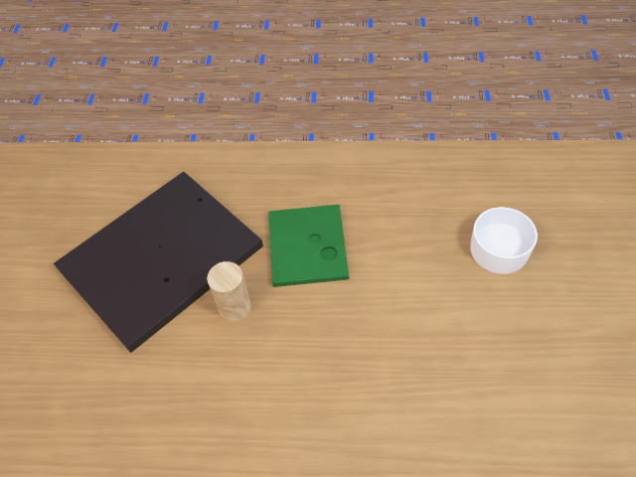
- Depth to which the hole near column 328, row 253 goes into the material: 0.5 centimeters
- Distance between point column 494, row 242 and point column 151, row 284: 44.9 centimeters
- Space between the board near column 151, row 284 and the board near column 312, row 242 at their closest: 1.0 centimeters
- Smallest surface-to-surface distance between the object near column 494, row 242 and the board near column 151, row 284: 27.5 centimeters
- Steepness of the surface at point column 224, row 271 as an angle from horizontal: 0 deg
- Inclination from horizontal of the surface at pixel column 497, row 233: 0 deg
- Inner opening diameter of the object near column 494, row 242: 7.5 centimeters
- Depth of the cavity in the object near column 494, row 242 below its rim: 3.2 centimeters
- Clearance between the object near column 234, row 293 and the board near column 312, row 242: 3.4 centimeters
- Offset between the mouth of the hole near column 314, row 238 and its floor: 0.4 centimeters
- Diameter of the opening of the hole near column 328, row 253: 2.3 centimeters
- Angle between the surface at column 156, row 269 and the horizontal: 0 deg
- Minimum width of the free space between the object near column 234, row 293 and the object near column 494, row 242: 29.4 centimeters
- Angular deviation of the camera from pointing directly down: 34 deg
